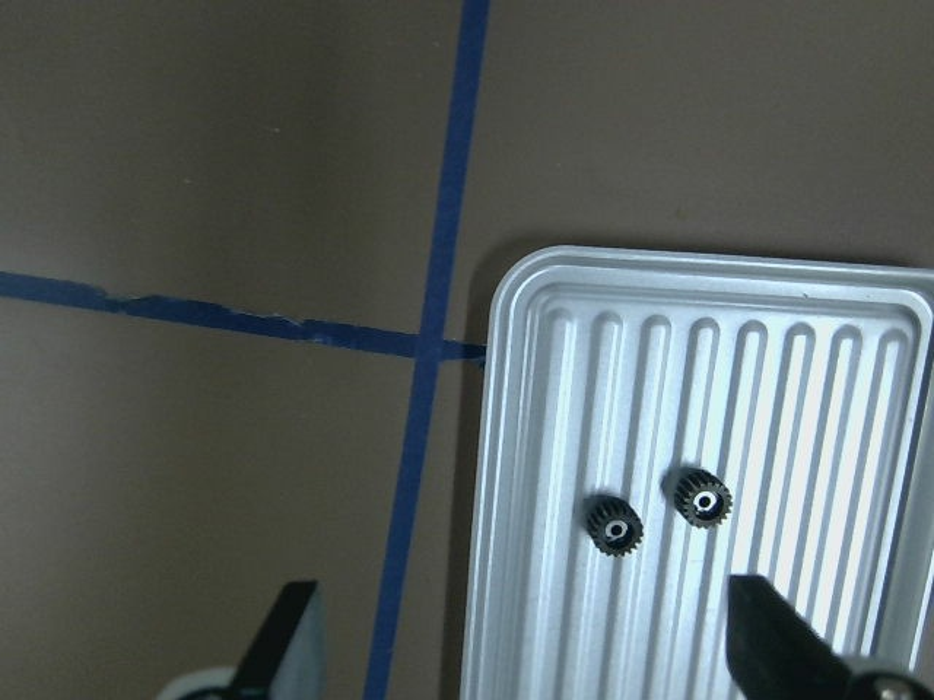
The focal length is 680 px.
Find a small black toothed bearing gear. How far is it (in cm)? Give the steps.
Position in the image: (615, 525)
Endpoints: (600, 497), (627, 552)
Apparent size = √((627 - 600)² + (552 - 497)²) = 61 px
True size ≈ 2.5 cm
Depth = focal length × true size / apparent size = 680 × 2.5 / 61 = 27.9 cm
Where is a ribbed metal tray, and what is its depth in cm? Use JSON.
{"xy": [774, 375], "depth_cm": 28.3}
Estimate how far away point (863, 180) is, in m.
0.27
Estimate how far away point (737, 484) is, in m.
0.29
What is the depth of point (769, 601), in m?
0.13
